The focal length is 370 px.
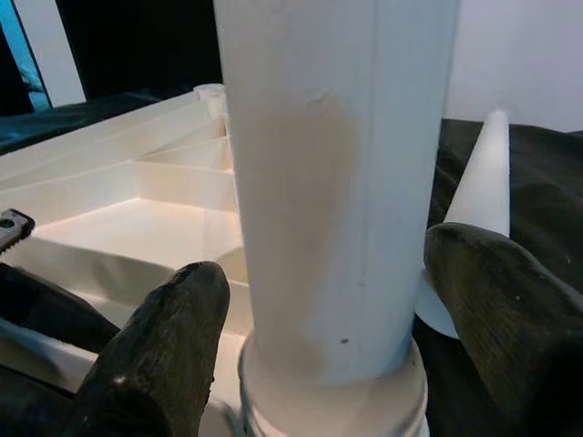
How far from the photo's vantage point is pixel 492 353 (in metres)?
0.069

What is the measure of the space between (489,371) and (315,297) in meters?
0.037

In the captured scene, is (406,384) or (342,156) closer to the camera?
(342,156)

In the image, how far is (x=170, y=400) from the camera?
63mm

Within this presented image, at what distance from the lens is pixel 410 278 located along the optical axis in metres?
0.078

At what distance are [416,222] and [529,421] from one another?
3.7cm

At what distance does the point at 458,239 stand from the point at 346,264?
0.032m

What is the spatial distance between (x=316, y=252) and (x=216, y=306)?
1.32 inches

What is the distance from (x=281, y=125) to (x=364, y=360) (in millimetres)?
59

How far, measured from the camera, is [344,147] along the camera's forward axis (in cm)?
6.0

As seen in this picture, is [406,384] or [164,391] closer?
[164,391]

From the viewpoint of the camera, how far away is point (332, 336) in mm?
82

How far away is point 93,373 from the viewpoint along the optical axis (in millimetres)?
61

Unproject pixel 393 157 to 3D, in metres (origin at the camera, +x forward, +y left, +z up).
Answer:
(0.064, -0.018, 0.010)

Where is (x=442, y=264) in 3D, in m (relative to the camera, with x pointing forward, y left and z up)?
(0.088, -0.036, -0.012)

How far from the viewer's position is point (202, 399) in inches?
3.17

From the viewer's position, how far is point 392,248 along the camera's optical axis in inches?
2.83

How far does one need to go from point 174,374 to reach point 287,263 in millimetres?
29

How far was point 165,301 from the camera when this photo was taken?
73 mm

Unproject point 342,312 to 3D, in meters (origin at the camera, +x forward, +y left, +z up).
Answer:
(0.078, -0.011, -0.021)
